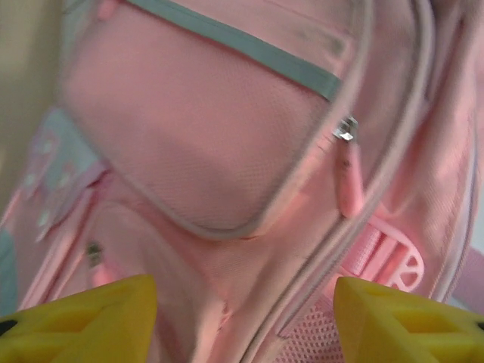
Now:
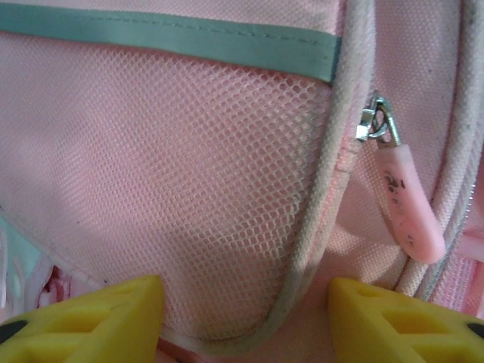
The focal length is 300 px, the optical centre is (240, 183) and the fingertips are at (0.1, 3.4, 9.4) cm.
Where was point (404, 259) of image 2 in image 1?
[339, 217]
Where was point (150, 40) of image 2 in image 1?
[241, 48]
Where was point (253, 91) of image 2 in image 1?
[285, 92]
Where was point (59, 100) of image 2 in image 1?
[161, 58]
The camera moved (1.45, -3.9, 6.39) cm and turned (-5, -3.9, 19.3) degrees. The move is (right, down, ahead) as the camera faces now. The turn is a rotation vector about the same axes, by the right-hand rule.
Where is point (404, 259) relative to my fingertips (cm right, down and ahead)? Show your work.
Match in image 1: (339, 217)
Lens distortion: small
Without the rotation = (339, 217) rotated by (5, 3.9, -19.3) degrees = (363, 153)
Shift in y = 153 - 259 = -106 px
Pixels from centre = 153 - 183 = -30 px
Depth = (focal length · move down - pixels from centre · move ahead) / shift = (300 · (-3.9) - (-30) · 6.39) / (-106) = (-1170 - (-191.7)) / (-106) = -978.3 / (-106) = 9.2 cm
Right of the camera = (x - centre x) · depth / focal length = (404 - 240) · 9.2 / 300 = 5.0 cm
Down from the camera = (y - centre y) · depth / focal length = (259 - 183) · 9.2 / 300 = 2.3 cm
Offset = (right, down, depth) - fingertips = (5.0, 2.3, 9.2) - (0.1, 3.4, 9.4) = (4.9, -1.1, -0.2) cm
Would closing now pinch that exact spot? maybe
